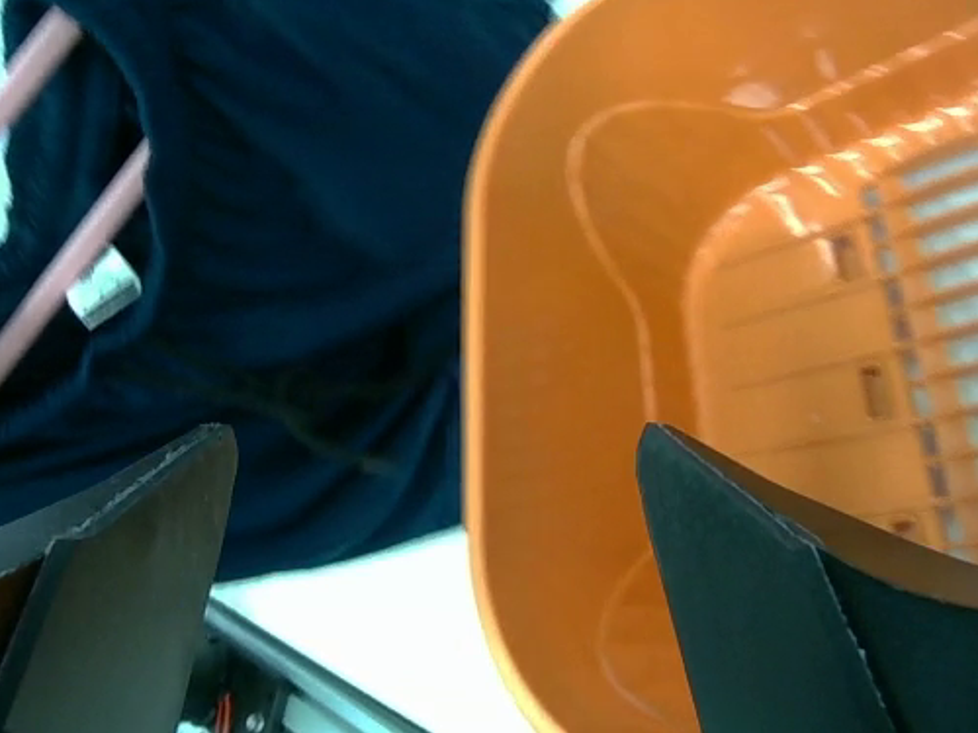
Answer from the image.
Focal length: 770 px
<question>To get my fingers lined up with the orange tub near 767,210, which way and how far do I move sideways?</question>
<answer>Right 16.2 centimeters</answer>
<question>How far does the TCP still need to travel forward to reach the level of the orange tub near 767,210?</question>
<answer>Roughly 20.5 centimeters</answer>
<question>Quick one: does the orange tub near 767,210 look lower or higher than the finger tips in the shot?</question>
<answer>Higher</answer>
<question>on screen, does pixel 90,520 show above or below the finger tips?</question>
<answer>Below</answer>
